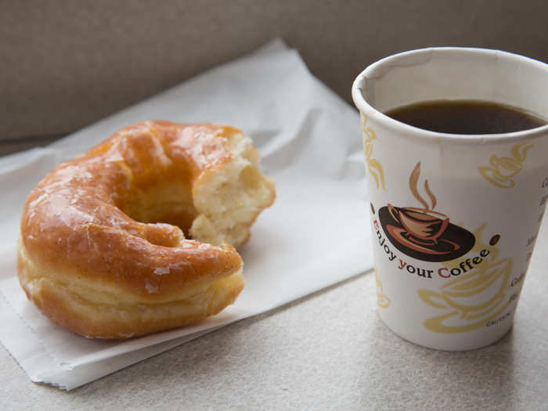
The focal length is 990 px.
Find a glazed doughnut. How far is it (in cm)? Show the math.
Pixel: (142, 229)
Edges: (29, 297), (257, 161)
Span in pixels = √((257 − 29)² + (297 − 161)²) = 265 px
True span ≈ 9.2 cm
Distance from the camera = focal length × true span ÷ span in pixels = 990 × 9.2 ÷ 265 = 34.4 cm
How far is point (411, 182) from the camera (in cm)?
29.8
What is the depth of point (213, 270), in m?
0.333
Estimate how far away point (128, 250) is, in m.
0.327
